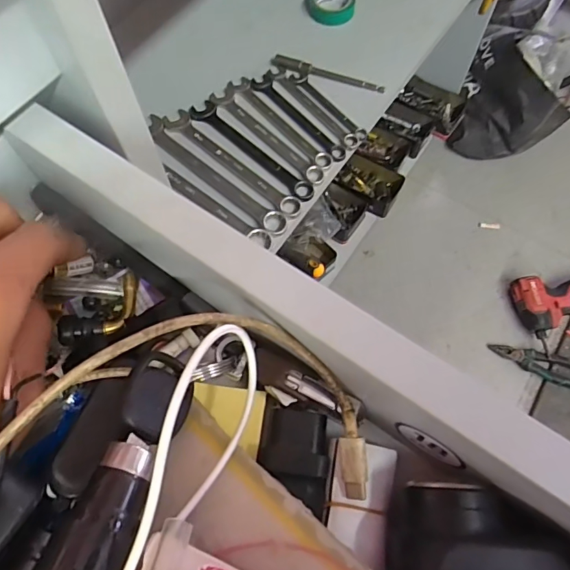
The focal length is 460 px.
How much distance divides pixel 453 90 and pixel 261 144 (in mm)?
765

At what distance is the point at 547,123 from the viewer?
110.6 cm

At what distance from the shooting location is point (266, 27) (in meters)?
0.656

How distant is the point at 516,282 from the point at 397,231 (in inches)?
10.76

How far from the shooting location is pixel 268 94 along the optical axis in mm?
590

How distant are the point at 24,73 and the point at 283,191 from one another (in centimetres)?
35.0

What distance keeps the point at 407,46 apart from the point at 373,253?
47.9 centimetres

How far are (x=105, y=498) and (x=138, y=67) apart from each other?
1.943ft

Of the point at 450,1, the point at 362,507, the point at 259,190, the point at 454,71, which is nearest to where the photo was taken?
the point at 362,507

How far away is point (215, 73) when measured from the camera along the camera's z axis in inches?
23.95

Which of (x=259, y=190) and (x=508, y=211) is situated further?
(x=508, y=211)

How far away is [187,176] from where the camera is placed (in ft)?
1.720

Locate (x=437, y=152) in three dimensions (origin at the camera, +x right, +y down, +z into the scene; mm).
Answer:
(389, -338, 1166)

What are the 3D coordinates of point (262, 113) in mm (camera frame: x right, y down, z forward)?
(-28, -216, 575)

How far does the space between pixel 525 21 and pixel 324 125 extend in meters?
1.147

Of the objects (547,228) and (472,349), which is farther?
(547,228)

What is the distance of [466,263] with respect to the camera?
3.331ft

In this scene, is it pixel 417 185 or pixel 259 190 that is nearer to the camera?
pixel 259 190

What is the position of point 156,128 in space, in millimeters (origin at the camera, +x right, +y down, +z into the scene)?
(-160, -195, 570)

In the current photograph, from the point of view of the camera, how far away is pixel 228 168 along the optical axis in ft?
1.744

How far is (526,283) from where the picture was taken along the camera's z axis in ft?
3.156

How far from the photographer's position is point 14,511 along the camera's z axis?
154 mm

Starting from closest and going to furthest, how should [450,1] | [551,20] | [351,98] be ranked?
[351,98], [450,1], [551,20]
